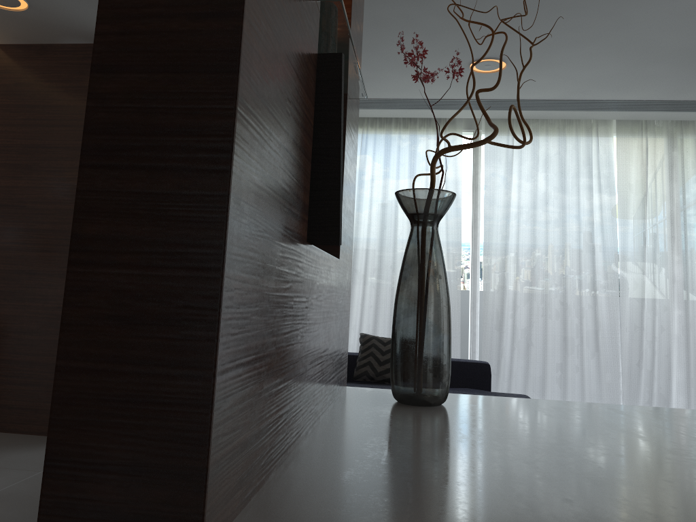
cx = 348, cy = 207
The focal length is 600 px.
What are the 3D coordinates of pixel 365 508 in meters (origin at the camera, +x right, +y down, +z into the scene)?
(0.01, 0.23, 0.46)

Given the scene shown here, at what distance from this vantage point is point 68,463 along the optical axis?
380mm

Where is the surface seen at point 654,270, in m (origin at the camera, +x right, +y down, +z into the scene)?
(2.54, 0.53, 4.97)

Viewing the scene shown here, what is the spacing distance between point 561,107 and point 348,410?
453 centimetres

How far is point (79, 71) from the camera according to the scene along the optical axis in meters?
4.05

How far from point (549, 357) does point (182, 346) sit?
5.07 meters

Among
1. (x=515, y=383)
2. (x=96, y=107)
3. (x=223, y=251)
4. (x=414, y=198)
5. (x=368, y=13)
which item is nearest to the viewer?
(x=223, y=251)

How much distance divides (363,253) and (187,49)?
499cm

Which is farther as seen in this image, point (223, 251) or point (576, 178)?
point (576, 178)

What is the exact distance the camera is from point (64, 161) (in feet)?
13.0

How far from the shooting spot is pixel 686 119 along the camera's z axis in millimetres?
5060

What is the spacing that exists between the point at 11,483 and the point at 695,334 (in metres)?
4.89

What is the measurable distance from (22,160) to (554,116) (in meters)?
4.14

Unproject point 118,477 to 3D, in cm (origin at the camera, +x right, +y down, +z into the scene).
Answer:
(-14, 17, 37)

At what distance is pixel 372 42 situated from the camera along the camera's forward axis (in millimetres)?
3848

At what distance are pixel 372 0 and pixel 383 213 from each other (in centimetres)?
236

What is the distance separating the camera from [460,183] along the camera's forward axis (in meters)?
5.34

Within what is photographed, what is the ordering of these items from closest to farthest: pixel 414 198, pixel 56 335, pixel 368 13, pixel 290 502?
1. pixel 290 502
2. pixel 368 13
3. pixel 56 335
4. pixel 414 198

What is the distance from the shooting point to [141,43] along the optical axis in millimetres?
420

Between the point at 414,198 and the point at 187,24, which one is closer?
the point at 187,24

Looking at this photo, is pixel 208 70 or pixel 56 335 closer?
pixel 208 70

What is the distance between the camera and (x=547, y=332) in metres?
5.00

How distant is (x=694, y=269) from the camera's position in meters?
4.98
